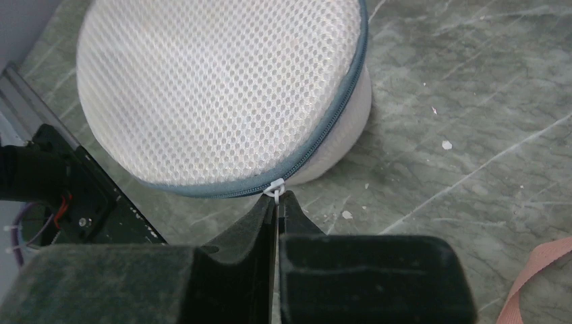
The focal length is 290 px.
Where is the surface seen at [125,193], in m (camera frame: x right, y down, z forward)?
(-0.193, 0.038, 0.339)

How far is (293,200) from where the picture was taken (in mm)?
124

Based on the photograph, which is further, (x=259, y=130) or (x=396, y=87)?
(x=396, y=87)

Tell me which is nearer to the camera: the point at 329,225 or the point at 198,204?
the point at 329,225

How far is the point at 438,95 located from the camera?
235 mm

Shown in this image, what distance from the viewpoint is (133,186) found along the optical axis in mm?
338

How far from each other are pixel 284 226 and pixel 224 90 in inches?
3.07

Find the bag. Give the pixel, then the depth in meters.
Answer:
(217, 88), 0.142 meters

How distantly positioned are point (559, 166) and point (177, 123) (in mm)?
244

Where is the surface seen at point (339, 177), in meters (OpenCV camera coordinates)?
(0.041, 0.015, 0.250)

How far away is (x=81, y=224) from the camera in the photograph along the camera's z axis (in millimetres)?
338

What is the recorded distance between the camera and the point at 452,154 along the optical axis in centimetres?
22.2

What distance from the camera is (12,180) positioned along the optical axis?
0.308 m

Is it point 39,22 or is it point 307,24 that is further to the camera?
point 39,22

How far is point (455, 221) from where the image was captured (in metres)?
0.212

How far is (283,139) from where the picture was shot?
0.425 ft

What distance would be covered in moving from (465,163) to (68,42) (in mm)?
568

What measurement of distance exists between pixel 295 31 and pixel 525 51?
0.636 feet
